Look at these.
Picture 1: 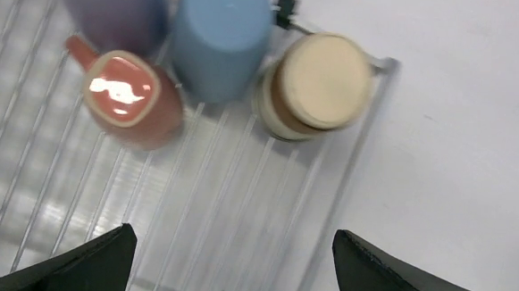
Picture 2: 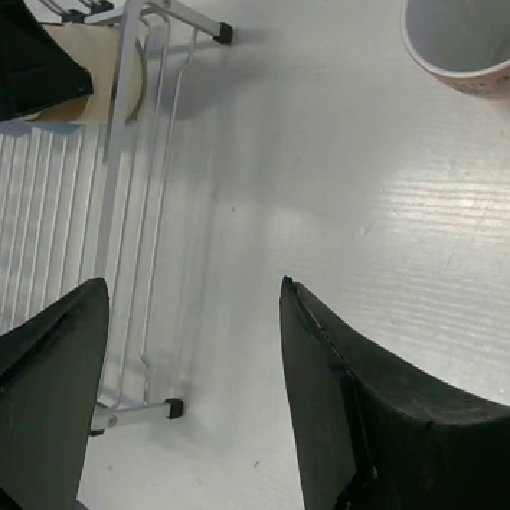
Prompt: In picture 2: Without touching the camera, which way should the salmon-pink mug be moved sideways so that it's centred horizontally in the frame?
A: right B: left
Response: B

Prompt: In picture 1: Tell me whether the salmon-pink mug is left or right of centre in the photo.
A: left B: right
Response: A

